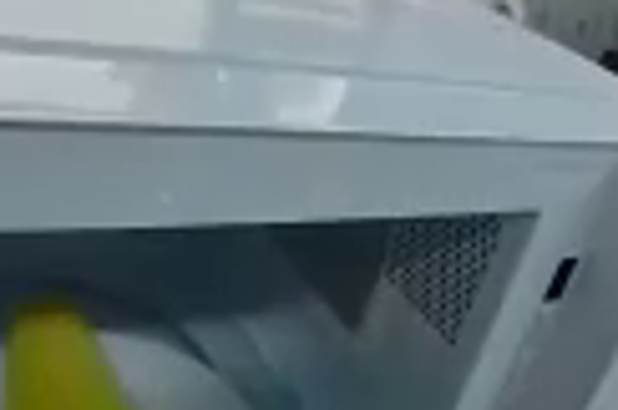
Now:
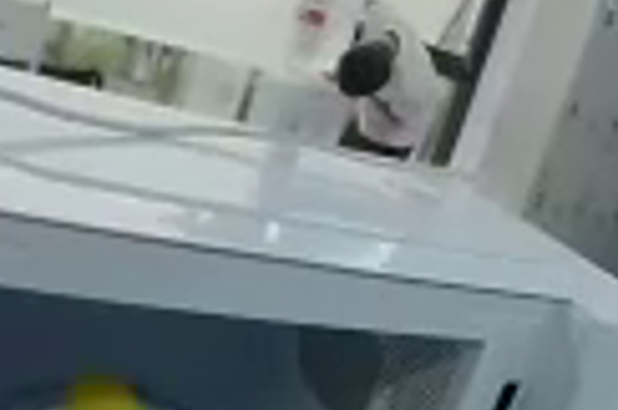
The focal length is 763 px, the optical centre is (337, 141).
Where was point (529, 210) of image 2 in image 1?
[491, 23]
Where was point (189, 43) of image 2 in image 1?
out of view
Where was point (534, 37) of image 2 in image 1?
out of view
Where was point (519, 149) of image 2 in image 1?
out of view
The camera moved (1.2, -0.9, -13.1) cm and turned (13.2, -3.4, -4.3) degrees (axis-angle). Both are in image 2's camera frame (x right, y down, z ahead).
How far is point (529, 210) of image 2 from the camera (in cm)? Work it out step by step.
Same point in image 1: (491, 23)
Lens distortion: small
With the camera's turn undone = (491, 23) rotated by (-13.2, 3.4, 4.3) degrees = (539, 213)
Disparity in x = 539 - 529 = 10 px
Pixels from centre = 539 - 337 = 202 px
Depth = (focal length · move right - pixels from centre · move ahead) / disparity = (763 · 1.2 - 202 · (-13.1)) / 10 = (915.6 - (-2646.2)) / 10 = 3561.8 / 10 = 356.2 cm
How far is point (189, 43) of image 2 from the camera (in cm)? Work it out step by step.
Same point in image 1: out of view, so can't triangulate
Depth ≈ 343.5 cm
